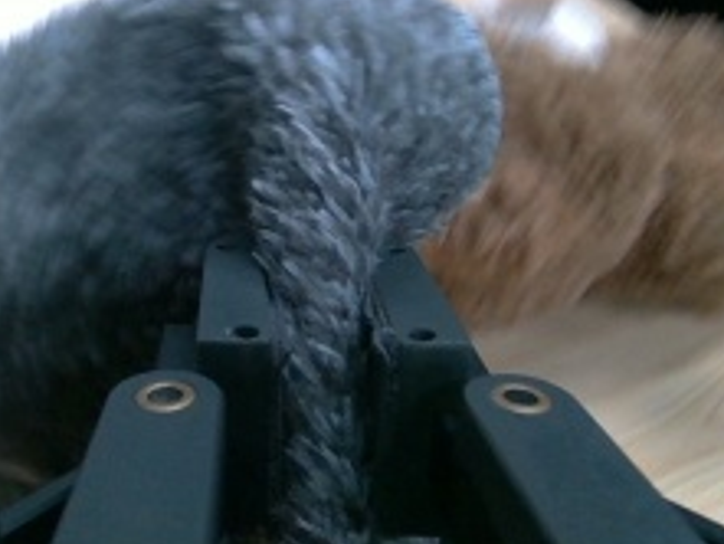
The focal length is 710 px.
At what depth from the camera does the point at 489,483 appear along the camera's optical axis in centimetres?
7.1

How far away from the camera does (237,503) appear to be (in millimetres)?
87

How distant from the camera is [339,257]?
96mm

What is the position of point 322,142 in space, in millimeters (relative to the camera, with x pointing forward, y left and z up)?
(100, 6, 18)

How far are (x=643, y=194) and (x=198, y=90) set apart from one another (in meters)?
0.209

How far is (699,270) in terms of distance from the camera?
31.7 cm

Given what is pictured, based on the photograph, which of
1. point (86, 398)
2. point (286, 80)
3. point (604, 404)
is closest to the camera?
point (286, 80)

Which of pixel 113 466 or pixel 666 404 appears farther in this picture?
pixel 666 404

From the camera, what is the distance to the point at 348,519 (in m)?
0.089

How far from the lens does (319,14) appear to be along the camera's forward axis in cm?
11.0

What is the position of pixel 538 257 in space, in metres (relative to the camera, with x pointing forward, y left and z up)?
(0.264, -0.061, 0.005)

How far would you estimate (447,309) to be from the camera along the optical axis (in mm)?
94

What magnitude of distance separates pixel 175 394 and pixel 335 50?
2.28 inches

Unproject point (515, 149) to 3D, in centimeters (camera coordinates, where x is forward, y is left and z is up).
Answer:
(26.5, -5.3, 4.3)

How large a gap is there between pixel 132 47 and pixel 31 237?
37 mm

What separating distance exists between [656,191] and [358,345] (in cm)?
22.0

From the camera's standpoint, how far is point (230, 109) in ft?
0.344

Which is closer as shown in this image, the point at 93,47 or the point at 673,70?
the point at 93,47

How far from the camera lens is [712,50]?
329 millimetres

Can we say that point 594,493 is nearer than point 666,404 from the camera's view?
Yes

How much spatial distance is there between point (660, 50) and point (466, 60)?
24.4 cm

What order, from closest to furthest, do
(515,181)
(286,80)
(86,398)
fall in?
(286,80) → (86,398) → (515,181)

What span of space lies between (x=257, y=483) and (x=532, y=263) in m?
0.194
